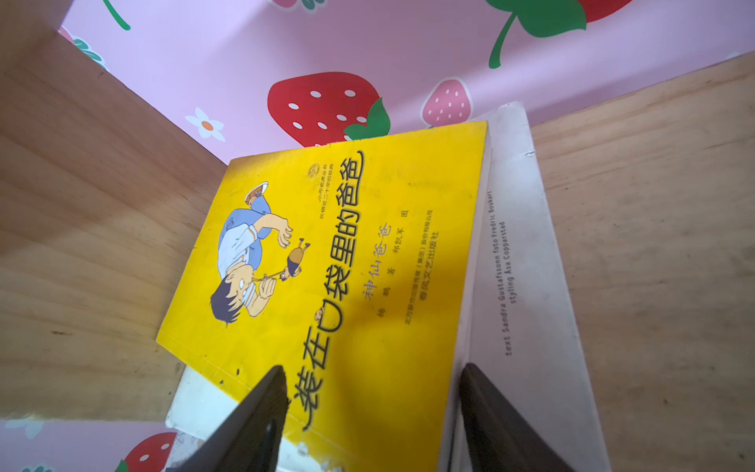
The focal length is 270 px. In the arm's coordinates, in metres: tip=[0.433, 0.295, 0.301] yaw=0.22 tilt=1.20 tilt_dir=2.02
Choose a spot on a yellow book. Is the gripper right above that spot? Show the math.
Yellow book: pixel (326, 262)
Where the gripper would land: (379, 385)
Gap right in the picture ≈ -0.025 m
Gap up in the picture ≈ 0.055 m
Picture right, in the arm's axes = (cos(yaw), sin(yaw)) = (cos(0.22), sin(0.22)) = (0.976, 0.218)
Picture up, in the arm's axes = (-sin(yaw), cos(yaw)) = (-0.218, 0.976)
Move = gap right · picture right + gap up · picture up = -0.025 · (0.976, 0.218) + 0.055 · (-0.218, 0.976) = (-0.036, 0.048) m
Target = tip + move = (0.433, 0.295) + (-0.036, 0.048) = (0.397, 0.343) m
Distance to move = √((-0.036)² + 0.048²) = 0.060 m
Lined up (within 0.02 m)? 0.060 ≥ 0.02, so no
